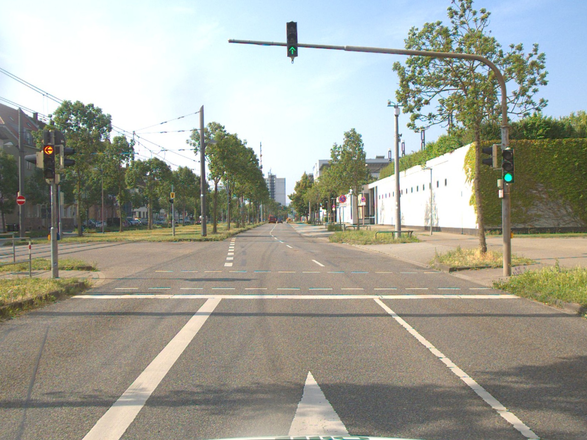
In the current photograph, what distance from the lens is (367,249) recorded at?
1171 inches

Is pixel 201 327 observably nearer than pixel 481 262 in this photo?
Yes

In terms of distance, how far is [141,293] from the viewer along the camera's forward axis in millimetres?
12043

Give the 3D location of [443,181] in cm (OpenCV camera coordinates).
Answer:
(1176, -289, 4650)

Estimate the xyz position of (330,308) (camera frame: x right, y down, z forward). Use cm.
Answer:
(64, 145, 1021)

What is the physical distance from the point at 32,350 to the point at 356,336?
398cm

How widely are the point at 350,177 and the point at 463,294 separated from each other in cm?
3611

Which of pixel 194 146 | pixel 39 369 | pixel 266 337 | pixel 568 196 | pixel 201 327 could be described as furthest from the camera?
pixel 194 146

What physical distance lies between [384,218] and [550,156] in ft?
117

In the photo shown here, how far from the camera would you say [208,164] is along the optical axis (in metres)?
48.7

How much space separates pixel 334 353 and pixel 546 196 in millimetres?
35425

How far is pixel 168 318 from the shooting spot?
29.8 ft

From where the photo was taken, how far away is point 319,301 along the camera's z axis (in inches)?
432

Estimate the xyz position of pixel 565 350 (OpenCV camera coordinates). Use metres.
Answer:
(3.18, 1.45, 6.93)

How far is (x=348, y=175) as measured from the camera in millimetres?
47697

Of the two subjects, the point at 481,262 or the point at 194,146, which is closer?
the point at 481,262

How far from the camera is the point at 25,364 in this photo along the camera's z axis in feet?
20.5

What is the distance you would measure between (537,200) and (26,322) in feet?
117

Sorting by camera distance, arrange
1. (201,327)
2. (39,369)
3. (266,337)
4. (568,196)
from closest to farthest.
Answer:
(39,369)
(266,337)
(201,327)
(568,196)

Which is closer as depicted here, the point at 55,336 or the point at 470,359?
the point at 470,359

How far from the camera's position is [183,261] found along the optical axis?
21.4 metres

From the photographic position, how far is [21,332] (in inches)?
314

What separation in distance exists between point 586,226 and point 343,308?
110 feet
